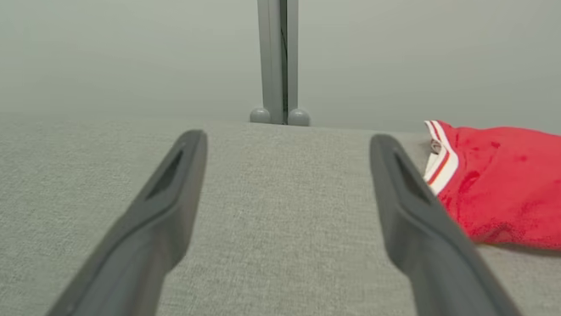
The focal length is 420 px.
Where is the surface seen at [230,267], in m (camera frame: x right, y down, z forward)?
(-0.032, 0.068, 0.270)

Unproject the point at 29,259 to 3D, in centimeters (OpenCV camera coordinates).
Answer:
(-16.5, 6.6, 28.0)

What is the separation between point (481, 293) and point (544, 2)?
659mm

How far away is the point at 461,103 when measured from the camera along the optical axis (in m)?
0.68

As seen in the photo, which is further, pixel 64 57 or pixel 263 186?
pixel 64 57

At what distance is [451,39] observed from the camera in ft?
2.05

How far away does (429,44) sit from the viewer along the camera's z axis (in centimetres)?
63.5

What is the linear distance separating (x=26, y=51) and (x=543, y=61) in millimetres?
910

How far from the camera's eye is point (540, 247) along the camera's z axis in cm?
28.2

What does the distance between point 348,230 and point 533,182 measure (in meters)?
0.14

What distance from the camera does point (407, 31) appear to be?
632 mm

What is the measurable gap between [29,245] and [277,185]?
0.18 m

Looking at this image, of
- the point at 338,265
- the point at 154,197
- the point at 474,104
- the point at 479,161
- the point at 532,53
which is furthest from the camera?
the point at 474,104

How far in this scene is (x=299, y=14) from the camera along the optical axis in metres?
0.65

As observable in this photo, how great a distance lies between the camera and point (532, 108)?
2.148 feet

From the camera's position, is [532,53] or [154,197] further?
[532,53]

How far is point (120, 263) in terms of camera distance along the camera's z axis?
2.87 inches

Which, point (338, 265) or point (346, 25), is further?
point (346, 25)

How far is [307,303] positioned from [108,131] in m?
0.31

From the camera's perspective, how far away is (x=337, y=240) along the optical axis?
28.8 centimetres

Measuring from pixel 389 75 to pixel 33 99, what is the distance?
0.70m

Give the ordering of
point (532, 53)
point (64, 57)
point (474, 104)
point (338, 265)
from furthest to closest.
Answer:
1. point (64, 57)
2. point (474, 104)
3. point (532, 53)
4. point (338, 265)

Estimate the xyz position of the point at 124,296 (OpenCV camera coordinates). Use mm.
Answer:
(-25, 22, 69)
